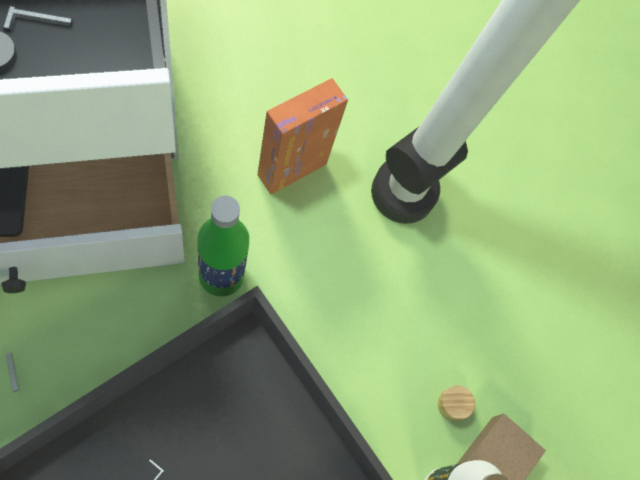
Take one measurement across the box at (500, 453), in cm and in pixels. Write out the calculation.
True span ≈ 7.3 cm
Edges: (477, 436), (527, 474)
Span in the image = √((527 - 477)² + (474 - 436)²) = 63 px
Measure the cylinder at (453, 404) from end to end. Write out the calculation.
True span ≈ 4.6 cm
Edges: (438, 404), (474, 404)
Span in the image = 474 - 438 = 36 px
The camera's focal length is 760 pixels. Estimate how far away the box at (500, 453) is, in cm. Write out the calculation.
Depth = focal length · true span / span in the image = 760 · 7.3 / 63 = 88.1 cm
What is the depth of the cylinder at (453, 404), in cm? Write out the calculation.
Depth = focal length · true span / span in the image = 760 · 4.6 / 36 = 97.1 cm
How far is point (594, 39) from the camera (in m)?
1.227
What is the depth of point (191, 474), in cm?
91.4
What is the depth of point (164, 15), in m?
0.750
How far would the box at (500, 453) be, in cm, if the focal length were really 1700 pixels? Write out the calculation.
Depth = focal length · true span / span in the image = 1700 · 7.3 / 63 = 197.0 cm
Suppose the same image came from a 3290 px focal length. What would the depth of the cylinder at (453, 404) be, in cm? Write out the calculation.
Depth = focal length · true span / span in the image = 3290 · 4.6 / 36 = 420.4 cm
